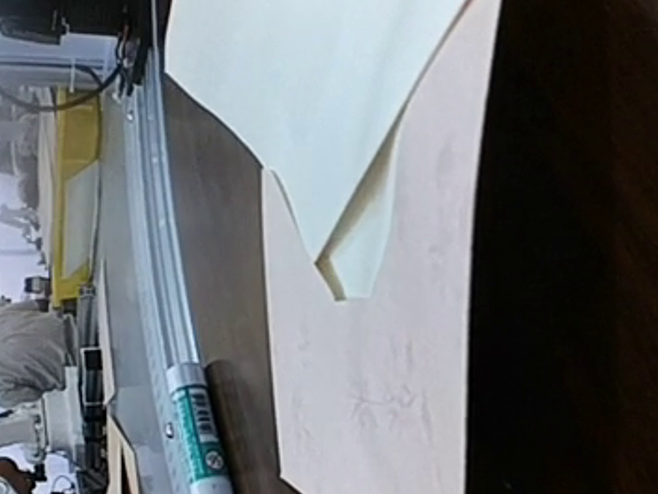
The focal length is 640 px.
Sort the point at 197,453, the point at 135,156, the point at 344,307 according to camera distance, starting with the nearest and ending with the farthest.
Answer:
the point at 344,307
the point at 197,453
the point at 135,156

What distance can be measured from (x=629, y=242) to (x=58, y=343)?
286.0cm

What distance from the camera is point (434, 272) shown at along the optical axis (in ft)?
0.376

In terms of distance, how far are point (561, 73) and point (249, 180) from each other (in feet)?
0.535

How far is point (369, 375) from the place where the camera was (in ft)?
0.492

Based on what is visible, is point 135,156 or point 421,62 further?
point 135,156

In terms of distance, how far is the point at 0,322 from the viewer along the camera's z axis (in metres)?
2.630

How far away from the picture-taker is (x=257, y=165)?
0.784ft

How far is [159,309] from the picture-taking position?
0.403 metres

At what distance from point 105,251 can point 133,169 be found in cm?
26.4

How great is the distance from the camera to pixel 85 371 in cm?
84.2

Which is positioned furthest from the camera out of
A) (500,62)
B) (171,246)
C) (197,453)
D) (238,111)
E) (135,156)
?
(135,156)

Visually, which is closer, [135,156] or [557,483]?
[557,483]

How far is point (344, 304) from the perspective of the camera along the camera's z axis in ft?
0.529

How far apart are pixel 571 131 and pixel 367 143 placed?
5.1cm

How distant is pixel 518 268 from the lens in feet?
0.362

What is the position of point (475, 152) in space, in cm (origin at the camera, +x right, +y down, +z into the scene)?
(2.3, -1.5, 9.6)

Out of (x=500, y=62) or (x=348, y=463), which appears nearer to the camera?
(x=500, y=62)

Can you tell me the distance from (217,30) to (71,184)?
2.390 ft

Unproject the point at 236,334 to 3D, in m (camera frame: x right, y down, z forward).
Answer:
(-0.039, 0.036, 0.263)

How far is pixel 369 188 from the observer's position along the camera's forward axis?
0.141 m

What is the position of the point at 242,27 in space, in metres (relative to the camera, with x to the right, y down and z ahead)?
(-0.026, -0.063, 0.175)

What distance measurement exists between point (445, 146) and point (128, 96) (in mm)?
501
